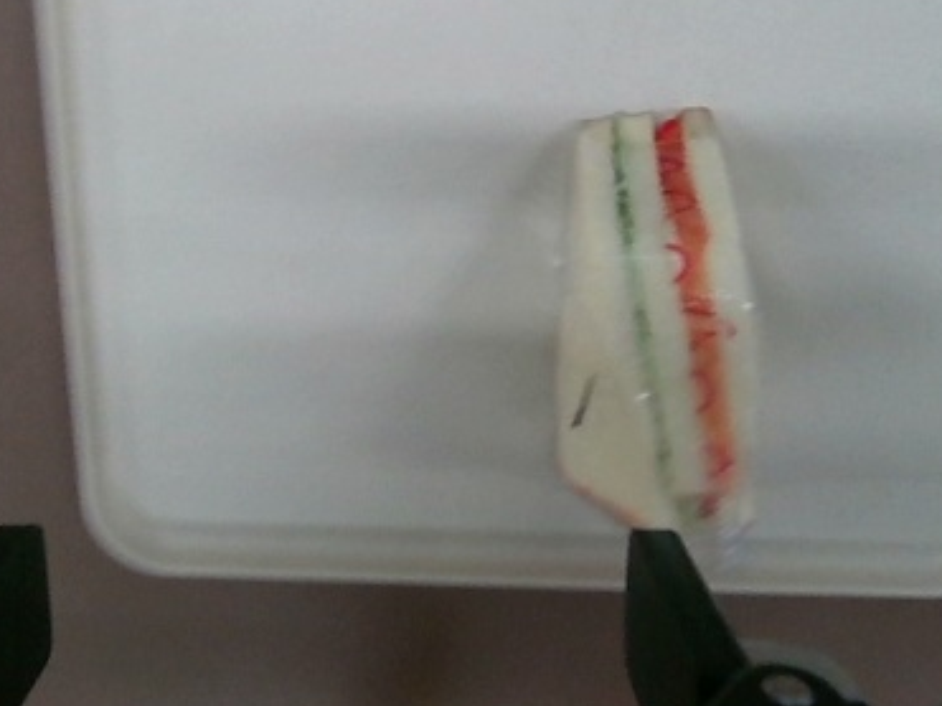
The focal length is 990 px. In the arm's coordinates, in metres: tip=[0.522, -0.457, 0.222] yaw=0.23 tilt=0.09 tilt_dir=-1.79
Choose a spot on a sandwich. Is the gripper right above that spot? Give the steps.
Sandwich: at (658, 354)
Spot straight below the gripper: (406, 219)
Gap right in the image ~ 0.081 m
Gap up in the image ~ -0.025 m
Image right, in the arm's axes = (cos(yaw), sin(yaw)) = (cos(0.23), sin(0.23)) = (0.974, 0.228)
Image up, in the arm's axes = (-sin(yaw), cos(yaw)) = (-0.228, 0.974)
Move = gap right * image right + gap up * image up = 0.081 * (0.974, 0.228) + (-0.025) * (-0.228, 0.974) = (0.085, -0.006) m
Target = tip + move = (0.522, -0.457) + (0.085, -0.006) = (0.607, -0.463) m
Length of the move = sqrt(0.085**2 + (-0.006)**2) = 0.085 m
Lined up (within 0.02 m)? 0.085 >= 0.02, so no
